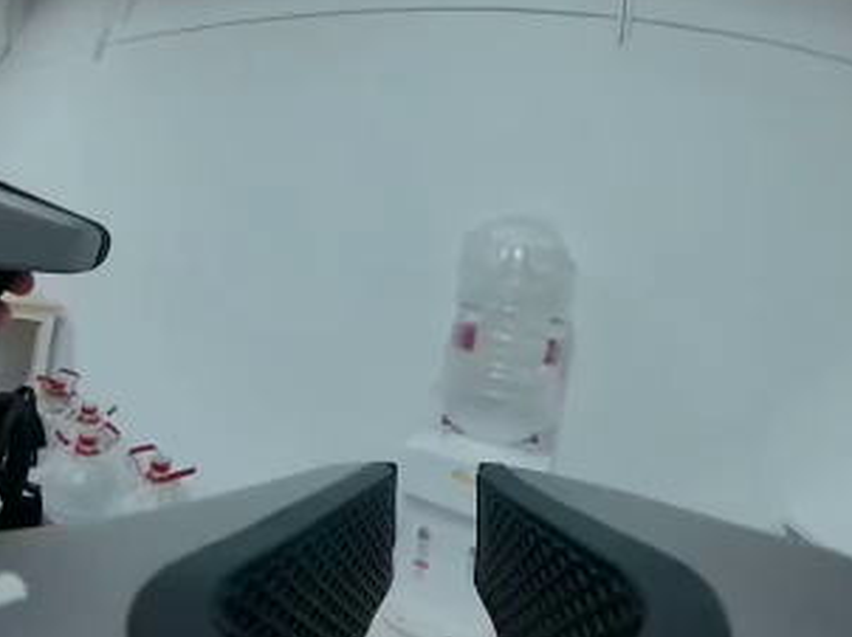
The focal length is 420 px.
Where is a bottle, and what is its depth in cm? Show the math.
Pixel: (506, 345)
Endpoints: (456, 324), (568, 337)
Span in pixels = √((568 - 456)² + (337 - 324)²) = 113 px
Physical span ≈ 23.7 cm
Depth = focal length × physical span / span in pixels = 420 × 23.7 / 113 = 88.1 cm
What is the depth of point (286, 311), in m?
1.241
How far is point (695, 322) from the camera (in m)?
0.957
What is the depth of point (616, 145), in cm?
108.8
